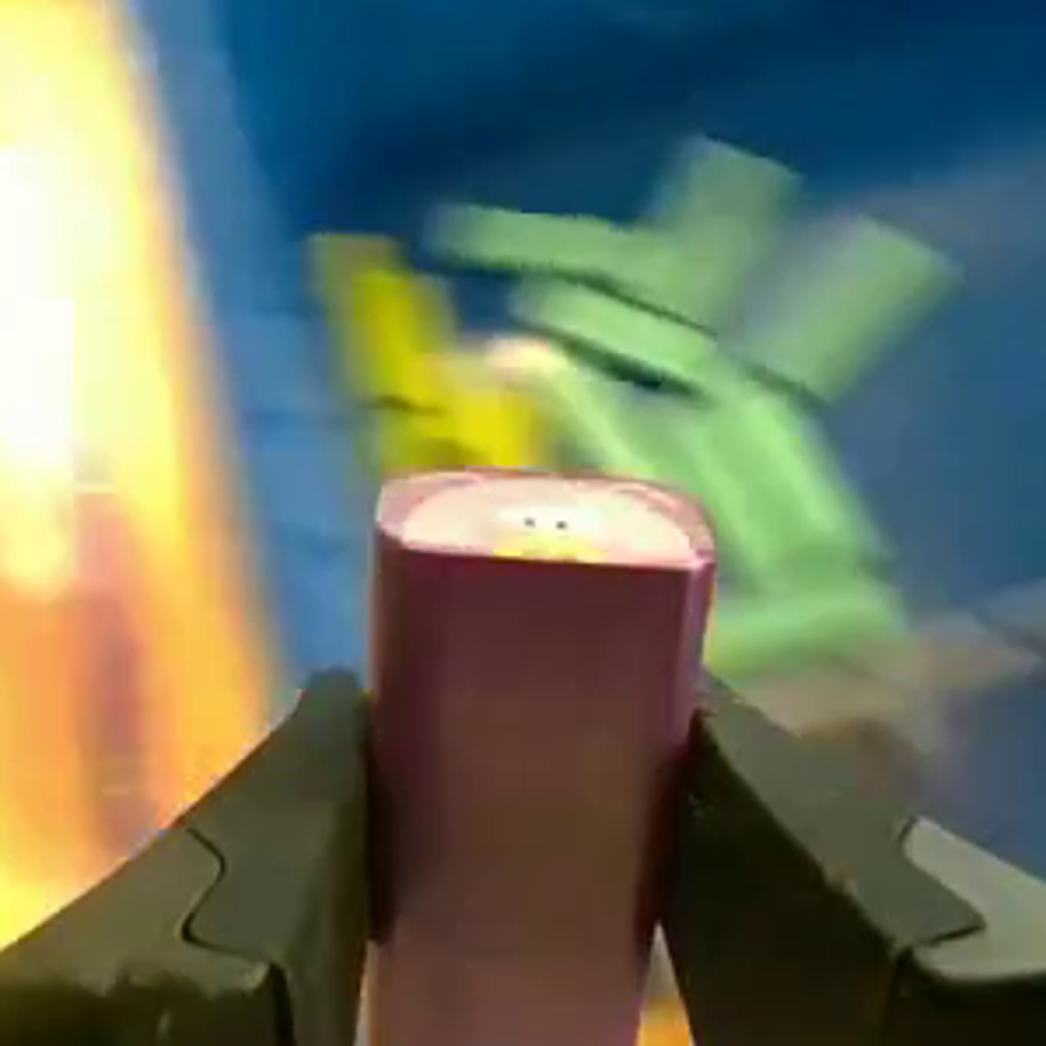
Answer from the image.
Q: Would a stick that only spans the distance from the camera to the purple block near (543, 571) be long enough to touch the pale green block near (879, 278) from the camera?
A: No.
Q: Which way would a fan aimed from the purple block near (543, 571) at the pale green block near (879, 278) push the air, left or right as seen by the camera?
A: Right.
Q: Suppose a haze effect is added that grows stronger toward the top of the picture; which of the pale green block near (879, 278) or the purple block near (543, 571) looks hazier?
A: The pale green block.
Q: If the robot clears objects from left to right in the image, which does it pick first, the purple block near (543, 571) or the pale green block near (879, 278)?
A: The purple block.
Q: Sorting items by how far they are from the camera, farthest first, does the pale green block near (879, 278) come after the purple block near (543, 571)?
A: No.
